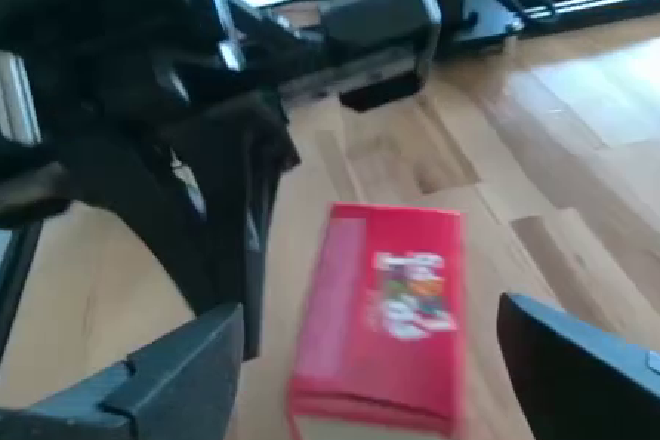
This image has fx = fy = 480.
Measured sideways from the fingers, the position of the red box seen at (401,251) is 0.4 in to the right.
The remaining forward travel before the fingers are even with the red box is 1.3 in.
